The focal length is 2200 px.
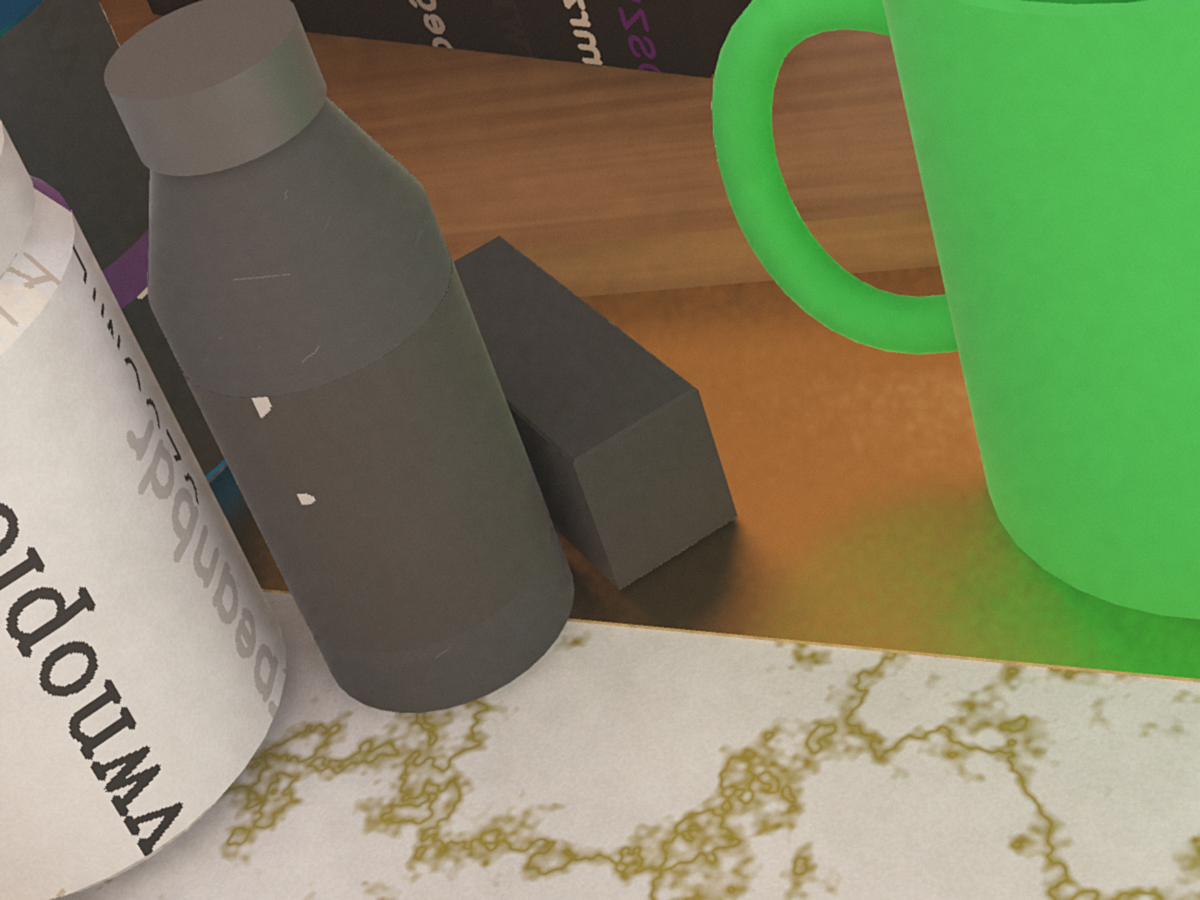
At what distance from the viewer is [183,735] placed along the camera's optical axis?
0.358 metres

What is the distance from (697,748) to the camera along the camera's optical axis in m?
0.354

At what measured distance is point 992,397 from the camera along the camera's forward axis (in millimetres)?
347

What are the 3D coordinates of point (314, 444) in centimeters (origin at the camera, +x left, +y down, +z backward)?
(4.4, -0.1, -34.0)

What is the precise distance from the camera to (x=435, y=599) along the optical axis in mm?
362

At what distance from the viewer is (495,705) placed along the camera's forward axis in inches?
14.76

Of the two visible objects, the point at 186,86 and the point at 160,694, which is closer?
the point at 186,86

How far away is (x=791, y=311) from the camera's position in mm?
438

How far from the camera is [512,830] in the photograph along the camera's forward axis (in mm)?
352

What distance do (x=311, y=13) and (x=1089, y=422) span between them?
0.958 feet

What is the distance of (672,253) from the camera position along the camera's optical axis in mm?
449

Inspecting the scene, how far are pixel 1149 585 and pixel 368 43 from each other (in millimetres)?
280

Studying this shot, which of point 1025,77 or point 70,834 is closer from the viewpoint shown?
point 1025,77

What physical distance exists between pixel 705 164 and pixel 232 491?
0.120 metres

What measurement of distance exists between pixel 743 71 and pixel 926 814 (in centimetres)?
12.0

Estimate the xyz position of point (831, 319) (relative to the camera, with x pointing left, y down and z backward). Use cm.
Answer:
(-4.0, -2.3, -38.0)

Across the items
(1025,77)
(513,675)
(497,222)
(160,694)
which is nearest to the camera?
(1025,77)

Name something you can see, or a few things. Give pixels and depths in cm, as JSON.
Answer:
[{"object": "block", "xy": [597, 419], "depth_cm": 37.6}]
